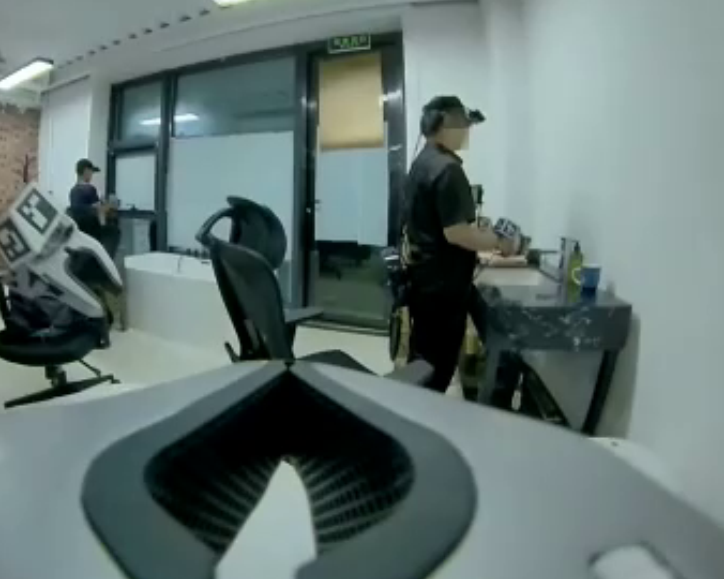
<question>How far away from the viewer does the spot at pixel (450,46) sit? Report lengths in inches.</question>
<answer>78 in</answer>
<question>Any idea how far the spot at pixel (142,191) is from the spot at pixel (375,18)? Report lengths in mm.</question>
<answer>3095 mm</answer>
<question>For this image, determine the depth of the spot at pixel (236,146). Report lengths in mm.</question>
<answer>2747 mm</answer>
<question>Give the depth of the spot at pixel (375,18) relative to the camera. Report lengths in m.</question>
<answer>2.03 m</answer>
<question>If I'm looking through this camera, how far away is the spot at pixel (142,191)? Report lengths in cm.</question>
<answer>301 cm</answer>
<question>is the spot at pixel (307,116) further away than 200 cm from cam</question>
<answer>yes</answer>
